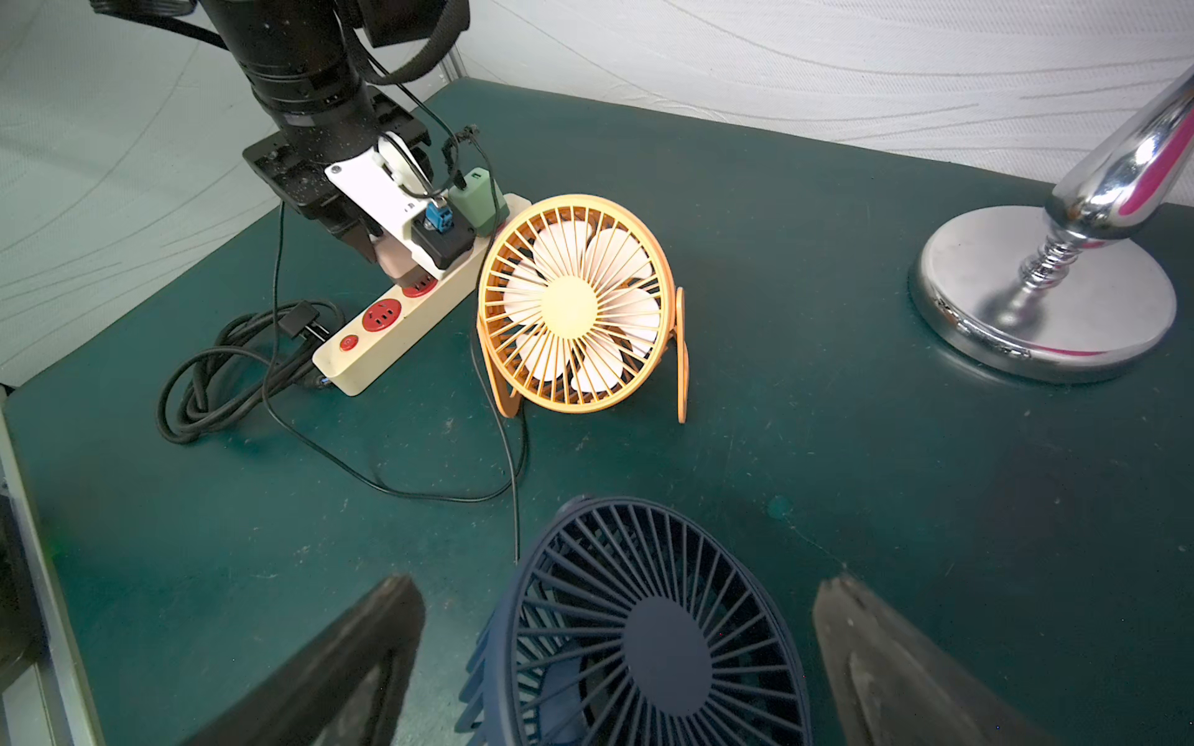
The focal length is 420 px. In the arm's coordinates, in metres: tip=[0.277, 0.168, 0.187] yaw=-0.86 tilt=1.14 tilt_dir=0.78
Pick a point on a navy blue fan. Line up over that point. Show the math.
Navy blue fan: at (646, 632)
Where the gripper would land: (639, 650)
Offset right in the picture ≈ 0.002 m
Offset up in the picture ≈ 0.006 m
Picture right, in the arm's axes = (cos(yaw), sin(yaw)) = (cos(-0.86), sin(-0.86)) = (0.652, -0.758)
Picture up, in the arm's axes = (-sin(yaw), cos(yaw)) = (0.758, 0.652)
Move = offset right * picture right + offset up * picture up = 0.002 * (0.652, -0.758) + 0.006 * (0.758, 0.652) = (0.006, 0.002) m
New position = tip + move = (0.277, 0.168) + (0.006, 0.002) = (0.283, 0.170) m
Distance to move = sqrt(0.006^2 + 0.002^2) = 0.006 m
Lined up before the move (within 0.02 m)? 0.006 < 0.02, so yes
